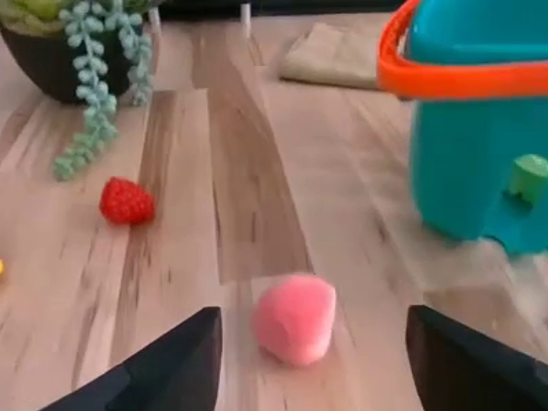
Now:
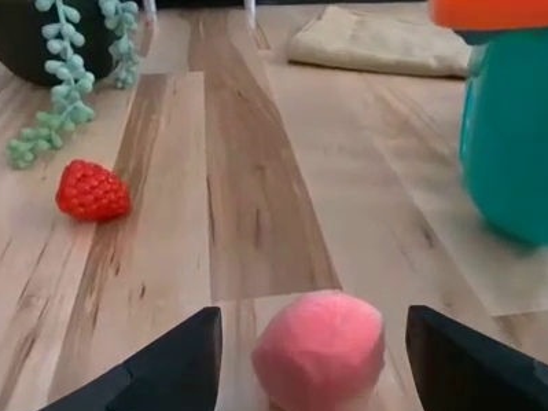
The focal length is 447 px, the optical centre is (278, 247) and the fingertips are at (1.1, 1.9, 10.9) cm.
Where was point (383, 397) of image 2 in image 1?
[337, 344]
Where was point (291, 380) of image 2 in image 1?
[276, 335]
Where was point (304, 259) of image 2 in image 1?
[287, 250]
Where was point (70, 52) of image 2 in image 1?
[97, 80]
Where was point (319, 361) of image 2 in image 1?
[293, 321]
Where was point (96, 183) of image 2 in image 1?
[130, 196]
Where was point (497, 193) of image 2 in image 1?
[431, 201]
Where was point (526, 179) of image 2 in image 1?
[446, 192]
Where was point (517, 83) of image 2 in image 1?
[436, 128]
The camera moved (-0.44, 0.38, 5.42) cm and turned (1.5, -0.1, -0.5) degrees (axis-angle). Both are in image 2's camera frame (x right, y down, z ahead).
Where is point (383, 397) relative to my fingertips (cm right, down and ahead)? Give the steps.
Match in image 1: (337, 344)
Lens distortion: small
Without the rotation = (337, 344) rotated by (-1.5, 0.1, 0.5) degrees = (337, 357)
Shift in x = 337 - 383 = -46 px
Pixels from centre = 337 - 278 = 59 px
Depth = (focal length * move right - pixels from centre * move ahead) / shift = (447 * (-0.44) - 59 * 5.42) / (-46) = (-196.68 - 319.78) / (-46) = -516.46 / (-46) = 11.2 cm
Right of the camera = (x - centre x) * depth / focal length = (383 - 278) * 11.2 / 447 = 2.6 cm
Down from the camera = (y - centre y) * depth / focal length = (397 - 247) * 11.2 / 447 = 3.8 cm
Offset = (right, down, depth) - fingertips = (2.6, 3.8, 11.2) - (1.1, 1.9, 10.9) = (1.5, 1.9, 0.3) cm
Between the fingers? no
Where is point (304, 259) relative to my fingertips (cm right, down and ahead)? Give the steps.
Match in image 1: (287, 250)
Lens distortion: small
Without the rotation = (287, 250) rotated by (-1.5, 0.1, 0.5) degrees = (288, 262)
Shift in x = 288 - 304 = -16 px
Pixels from centre = 288 - 278 = 10 px
Depth = (focal length * move right - pixels from centre * move ahead) / shift = (447 * (-0.44) - 10 * 5.42) / (-16) = (-196.68 - 54.2) / (-16) = -250.88 / (-16) = 15.7 cm
Right of the camera = (x - centre x) * depth / focal length = (304 - 278) * 15.7 / 447 = 0.9 cm
Down from the camera = (y - centre y) * depth / focal length = (259 - 247) * 15.7 / 447 = 0.4 cm
Offset = (right, down, depth) - fingertips = (0.9, 0.4, 15.7) - (1.1, 1.9, 10.9) = (-0.2, -1.5, 4.8) cm
Between the fingers? no
